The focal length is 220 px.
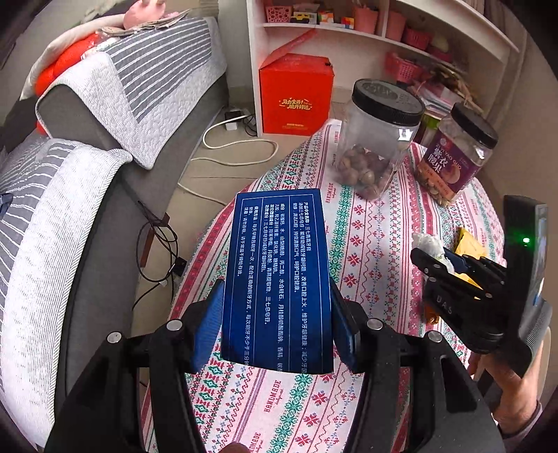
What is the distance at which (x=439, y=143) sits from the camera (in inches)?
9.67

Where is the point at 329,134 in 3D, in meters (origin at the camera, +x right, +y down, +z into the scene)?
(0.111, -0.196, 0.396)

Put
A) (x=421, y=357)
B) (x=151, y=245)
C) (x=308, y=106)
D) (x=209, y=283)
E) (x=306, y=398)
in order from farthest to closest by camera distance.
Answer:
(x=308, y=106)
(x=151, y=245)
(x=209, y=283)
(x=306, y=398)
(x=421, y=357)

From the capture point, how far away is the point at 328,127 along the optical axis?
412 millimetres

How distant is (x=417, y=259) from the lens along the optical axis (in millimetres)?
193

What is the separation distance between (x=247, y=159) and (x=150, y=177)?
0.378 metres

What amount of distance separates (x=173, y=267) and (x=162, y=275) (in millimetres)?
43

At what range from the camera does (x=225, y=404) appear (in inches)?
6.78

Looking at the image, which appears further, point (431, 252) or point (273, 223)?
point (431, 252)

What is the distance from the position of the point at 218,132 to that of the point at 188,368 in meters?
0.943

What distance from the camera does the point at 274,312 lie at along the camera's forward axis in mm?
103

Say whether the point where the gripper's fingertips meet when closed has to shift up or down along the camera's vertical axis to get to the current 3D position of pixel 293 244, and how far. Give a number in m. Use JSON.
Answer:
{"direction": "up", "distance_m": 0.027}

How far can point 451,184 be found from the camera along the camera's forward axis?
25.6cm

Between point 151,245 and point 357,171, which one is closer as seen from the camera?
point 357,171

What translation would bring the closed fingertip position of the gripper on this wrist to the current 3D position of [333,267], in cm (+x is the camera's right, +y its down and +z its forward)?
(7.2, 1.1, 12.5)

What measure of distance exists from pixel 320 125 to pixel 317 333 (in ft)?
2.758

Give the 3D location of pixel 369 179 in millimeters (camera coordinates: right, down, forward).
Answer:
(138, -75, 287)

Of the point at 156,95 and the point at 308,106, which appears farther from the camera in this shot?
the point at 308,106

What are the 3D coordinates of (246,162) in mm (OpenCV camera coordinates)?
(-104, -247, 747)

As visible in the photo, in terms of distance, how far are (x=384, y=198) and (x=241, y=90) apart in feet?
3.179

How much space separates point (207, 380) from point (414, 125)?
375 mm

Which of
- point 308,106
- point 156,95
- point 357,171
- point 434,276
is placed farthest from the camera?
point 308,106

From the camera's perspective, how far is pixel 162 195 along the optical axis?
556 millimetres

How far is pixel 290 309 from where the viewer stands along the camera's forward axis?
0.102 m

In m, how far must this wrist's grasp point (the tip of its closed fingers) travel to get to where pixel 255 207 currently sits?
0.051

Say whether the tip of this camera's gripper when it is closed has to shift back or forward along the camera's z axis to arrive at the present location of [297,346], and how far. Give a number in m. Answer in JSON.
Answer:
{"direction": "back", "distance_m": 0.039}

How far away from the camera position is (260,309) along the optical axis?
10.6 centimetres
